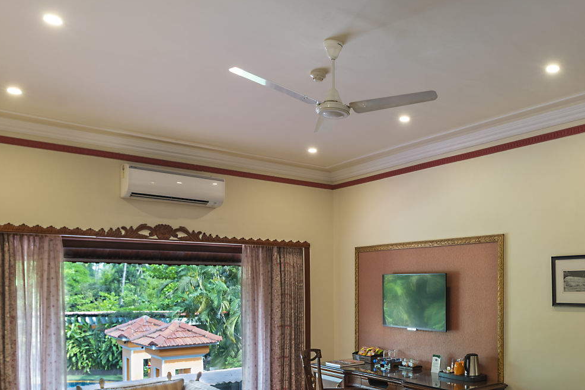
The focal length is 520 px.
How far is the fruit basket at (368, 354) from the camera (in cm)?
577.0
